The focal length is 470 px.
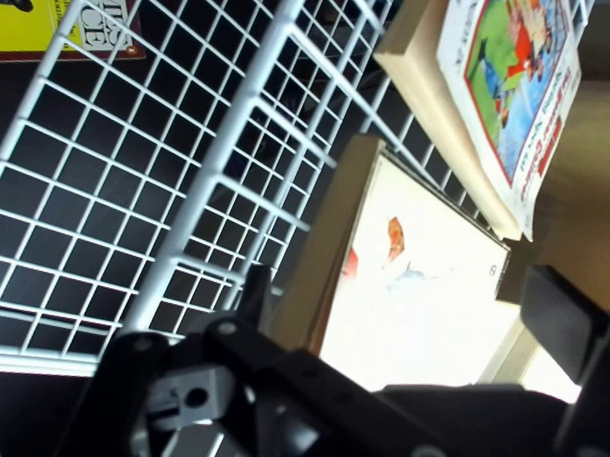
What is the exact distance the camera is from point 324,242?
174mm

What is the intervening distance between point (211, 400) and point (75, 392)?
0.51m

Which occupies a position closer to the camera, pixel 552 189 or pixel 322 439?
pixel 322 439

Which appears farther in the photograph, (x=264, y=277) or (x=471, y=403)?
(x=264, y=277)

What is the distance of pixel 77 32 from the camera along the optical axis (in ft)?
1.44

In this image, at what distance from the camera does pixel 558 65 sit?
0.938 ft

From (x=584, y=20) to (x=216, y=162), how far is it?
12.88 inches

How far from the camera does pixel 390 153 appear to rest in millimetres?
180

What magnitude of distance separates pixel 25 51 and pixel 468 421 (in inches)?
18.56

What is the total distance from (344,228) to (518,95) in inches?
5.83

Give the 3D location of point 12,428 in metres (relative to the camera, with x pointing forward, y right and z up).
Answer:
(0.497, -0.311, -0.213)

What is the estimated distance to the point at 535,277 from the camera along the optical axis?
14.8cm

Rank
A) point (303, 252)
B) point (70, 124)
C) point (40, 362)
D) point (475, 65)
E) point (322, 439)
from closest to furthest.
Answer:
point (322, 439)
point (303, 252)
point (475, 65)
point (40, 362)
point (70, 124)

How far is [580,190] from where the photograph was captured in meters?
0.51

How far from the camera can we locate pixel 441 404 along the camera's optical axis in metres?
0.09

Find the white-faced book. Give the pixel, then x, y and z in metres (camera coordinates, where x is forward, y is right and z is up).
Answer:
[405, 317], at (0.215, 0.046, -0.041)

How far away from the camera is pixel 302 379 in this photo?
0.09 metres

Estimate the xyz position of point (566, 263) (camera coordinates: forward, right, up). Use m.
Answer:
(0.513, 0.289, -0.038)
